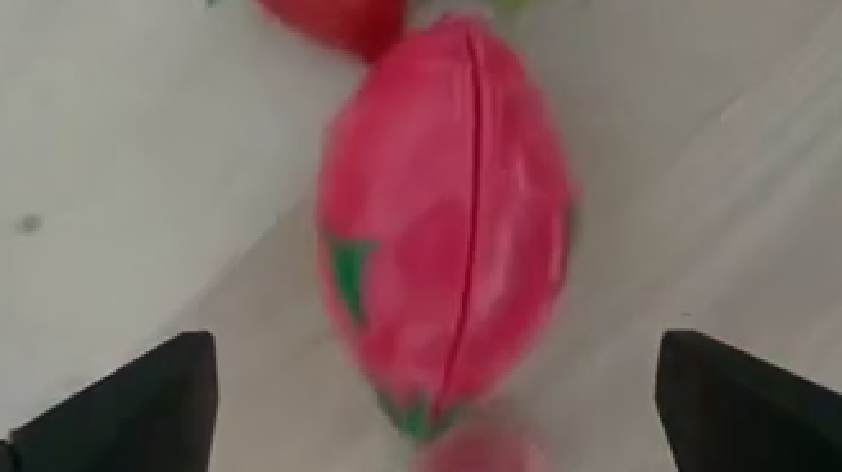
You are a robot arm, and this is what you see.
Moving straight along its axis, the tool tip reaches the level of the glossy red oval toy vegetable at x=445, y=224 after 3 centimetres.
